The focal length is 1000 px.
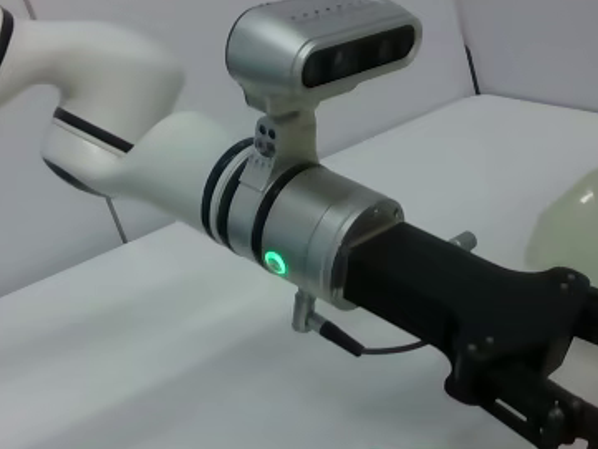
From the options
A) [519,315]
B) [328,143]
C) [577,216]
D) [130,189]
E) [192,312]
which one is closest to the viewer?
[519,315]

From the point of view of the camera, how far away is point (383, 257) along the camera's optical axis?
430 mm

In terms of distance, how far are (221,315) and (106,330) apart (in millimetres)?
100

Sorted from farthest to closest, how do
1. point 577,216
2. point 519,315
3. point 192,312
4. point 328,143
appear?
point 328,143
point 192,312
point 577,216
point 519,315

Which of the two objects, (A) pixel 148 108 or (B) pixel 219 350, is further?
(B) pixel 219 350

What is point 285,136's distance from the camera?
453 mm

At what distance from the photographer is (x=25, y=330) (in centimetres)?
82.8

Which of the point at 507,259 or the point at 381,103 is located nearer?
the point at 507,259

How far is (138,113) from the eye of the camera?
0.521 meters

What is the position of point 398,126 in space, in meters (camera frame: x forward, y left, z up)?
(1.052, -0.104, 0.102)

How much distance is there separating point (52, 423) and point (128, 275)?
0.782 feet

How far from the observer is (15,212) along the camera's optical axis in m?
0.926

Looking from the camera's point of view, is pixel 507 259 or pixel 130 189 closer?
pixel 130 189

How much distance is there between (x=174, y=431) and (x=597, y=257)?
0.270 metres

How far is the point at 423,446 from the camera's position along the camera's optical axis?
0.508 metres

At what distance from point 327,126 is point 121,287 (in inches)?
11.49

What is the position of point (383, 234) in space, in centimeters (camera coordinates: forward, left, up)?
(44.4, -3.7, -0.4)

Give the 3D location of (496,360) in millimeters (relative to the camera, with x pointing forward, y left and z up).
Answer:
(381, -75, -52)

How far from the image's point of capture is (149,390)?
0.660m

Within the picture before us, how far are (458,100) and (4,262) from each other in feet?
1.618

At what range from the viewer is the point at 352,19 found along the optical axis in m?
0.432

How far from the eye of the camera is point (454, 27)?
3.446ft

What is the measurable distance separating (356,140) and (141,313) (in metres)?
0.352
